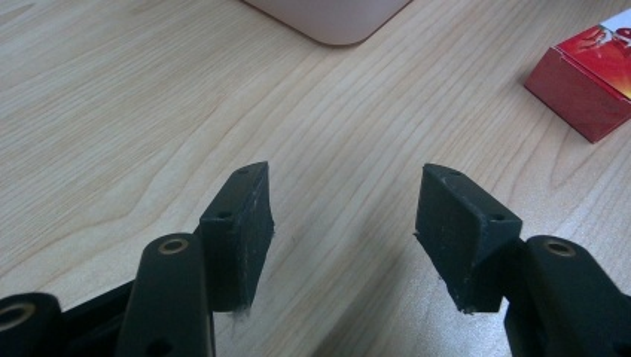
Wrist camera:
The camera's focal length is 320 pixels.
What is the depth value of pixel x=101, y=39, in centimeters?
Somewhere near 17.4 cm.
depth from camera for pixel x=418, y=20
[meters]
I'd estimate 0.175 m.
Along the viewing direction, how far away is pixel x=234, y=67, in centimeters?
16.1 cm or so.
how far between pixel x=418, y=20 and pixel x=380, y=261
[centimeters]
~13.6 cm
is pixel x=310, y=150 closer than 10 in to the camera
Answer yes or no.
yes
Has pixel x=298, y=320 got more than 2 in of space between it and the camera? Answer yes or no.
yes
